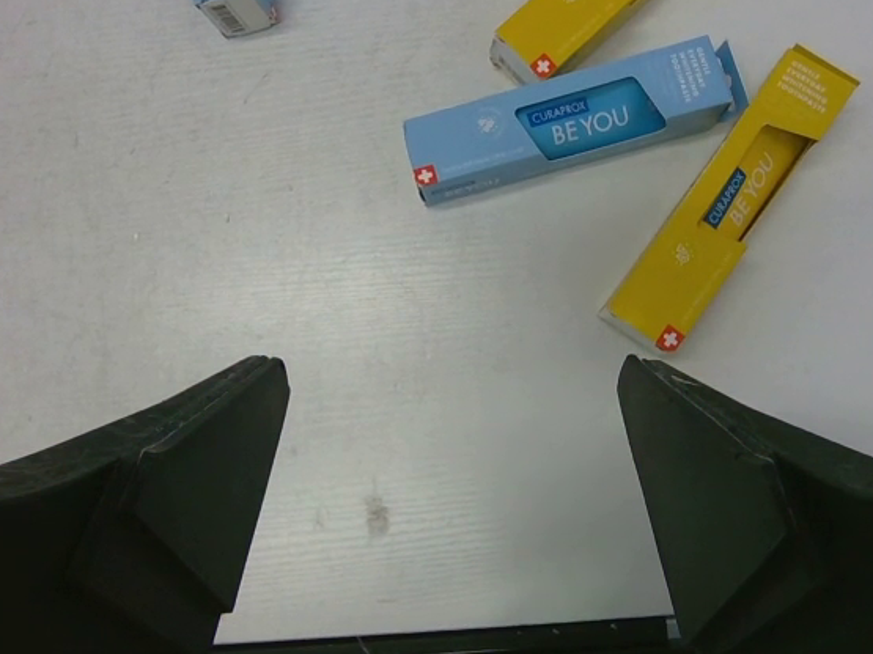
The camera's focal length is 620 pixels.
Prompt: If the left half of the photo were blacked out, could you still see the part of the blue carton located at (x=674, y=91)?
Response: Yes

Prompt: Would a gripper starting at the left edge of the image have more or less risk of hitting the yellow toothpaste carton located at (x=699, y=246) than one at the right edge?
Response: Less

